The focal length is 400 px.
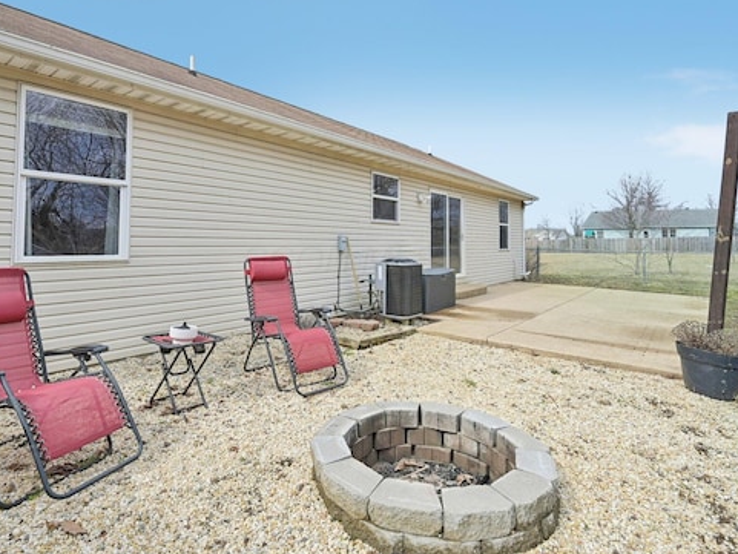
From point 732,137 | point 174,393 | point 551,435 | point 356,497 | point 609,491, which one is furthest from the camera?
point 732,137

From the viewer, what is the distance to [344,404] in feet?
11.0

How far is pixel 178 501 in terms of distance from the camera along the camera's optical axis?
2017 mm

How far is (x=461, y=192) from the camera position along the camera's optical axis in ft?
34.2

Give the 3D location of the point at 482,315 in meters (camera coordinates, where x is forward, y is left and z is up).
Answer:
(7.11, -1.90, -0.64)

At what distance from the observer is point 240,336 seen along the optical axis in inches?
213

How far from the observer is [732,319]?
24.1ft

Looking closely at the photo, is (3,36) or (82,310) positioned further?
(82,310)

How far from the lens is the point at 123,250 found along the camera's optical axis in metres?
4.24

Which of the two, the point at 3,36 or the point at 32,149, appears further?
the point at 32,149

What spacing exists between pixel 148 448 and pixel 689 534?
287 cm

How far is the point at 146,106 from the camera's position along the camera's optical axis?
4.32 m

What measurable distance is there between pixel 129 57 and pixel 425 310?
229 inches

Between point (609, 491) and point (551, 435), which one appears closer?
point (609, 491)

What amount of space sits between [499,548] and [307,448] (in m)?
1.26

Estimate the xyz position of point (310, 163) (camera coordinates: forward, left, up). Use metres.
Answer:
(6.42, 0.97, 1.85)

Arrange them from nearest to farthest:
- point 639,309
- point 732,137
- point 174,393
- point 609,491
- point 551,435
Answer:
1. point 609,491
2. point 551,435
3. point 174,393
4. point 732,137
5. point 639,309

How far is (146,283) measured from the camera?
4.46 m

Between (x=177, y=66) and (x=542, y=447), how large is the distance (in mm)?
7620

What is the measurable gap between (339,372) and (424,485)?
245 centimetres

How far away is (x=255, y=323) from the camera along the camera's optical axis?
12.6 ft

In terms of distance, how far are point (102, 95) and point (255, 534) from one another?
437cm

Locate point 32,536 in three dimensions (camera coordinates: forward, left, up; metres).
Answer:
(1.71, 1.47, -1.13)
